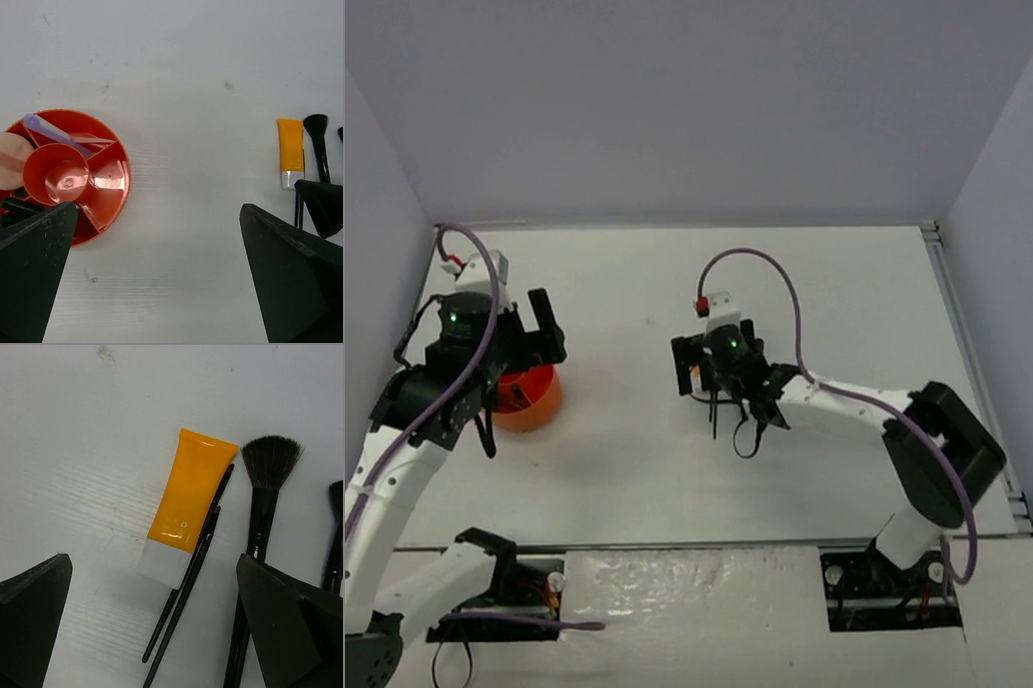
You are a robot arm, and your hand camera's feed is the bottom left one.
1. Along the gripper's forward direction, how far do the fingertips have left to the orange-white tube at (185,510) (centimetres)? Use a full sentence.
Measured along the approach axis, the fingertips are short of the orange-white tube at (185,510) by 5.9 centimetres.
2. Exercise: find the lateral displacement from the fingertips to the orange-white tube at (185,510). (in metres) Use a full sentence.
The arm's lateral step to align the jaws with the orange-white tube at (185,510) is 0.023 metres to the right.
